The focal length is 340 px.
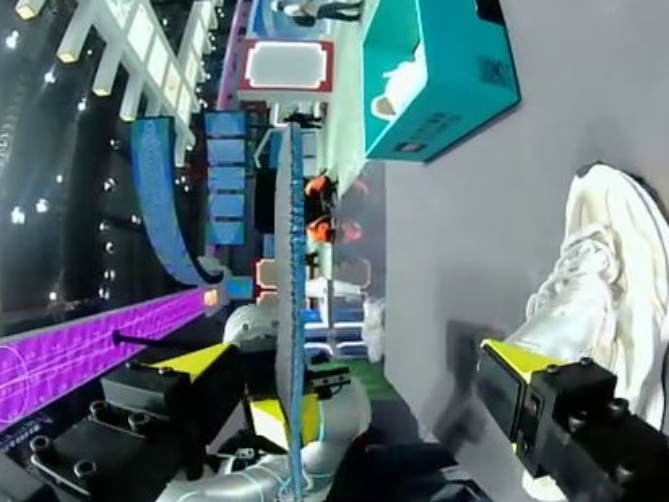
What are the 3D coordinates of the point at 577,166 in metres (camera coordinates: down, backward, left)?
(-0.085, -0.290, -0.256)

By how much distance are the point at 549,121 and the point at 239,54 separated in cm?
861.3

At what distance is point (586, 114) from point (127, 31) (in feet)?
26.04

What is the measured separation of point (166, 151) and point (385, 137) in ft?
24.12

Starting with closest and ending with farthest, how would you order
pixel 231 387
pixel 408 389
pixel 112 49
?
pixel 231 387
pixel 408 389
pixel 112 49

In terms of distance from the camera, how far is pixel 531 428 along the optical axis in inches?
2.72

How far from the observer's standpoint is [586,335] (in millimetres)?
182

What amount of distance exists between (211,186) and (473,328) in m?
7.88

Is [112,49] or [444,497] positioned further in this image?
[112,49]

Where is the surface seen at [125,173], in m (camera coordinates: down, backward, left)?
(-1.610, -6.458, 4.643)

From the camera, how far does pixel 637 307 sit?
0.18 metres

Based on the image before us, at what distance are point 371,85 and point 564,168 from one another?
52.6 centimetres

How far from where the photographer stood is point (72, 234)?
509.8 centimetres

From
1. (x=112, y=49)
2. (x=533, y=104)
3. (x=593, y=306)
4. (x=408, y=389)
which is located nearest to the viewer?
(x=593, y=306)

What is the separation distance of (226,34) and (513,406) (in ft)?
30.87

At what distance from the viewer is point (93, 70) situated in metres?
4.71

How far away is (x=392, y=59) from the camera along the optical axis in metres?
0.72

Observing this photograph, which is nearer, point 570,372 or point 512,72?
point 570,372

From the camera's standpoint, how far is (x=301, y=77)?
6891 millimetres

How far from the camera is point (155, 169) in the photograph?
6.71 m

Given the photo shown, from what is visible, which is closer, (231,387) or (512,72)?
(231,387)

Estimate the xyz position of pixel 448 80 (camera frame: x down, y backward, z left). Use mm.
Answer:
(-204, -361, -136)

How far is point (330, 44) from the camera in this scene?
6.63m
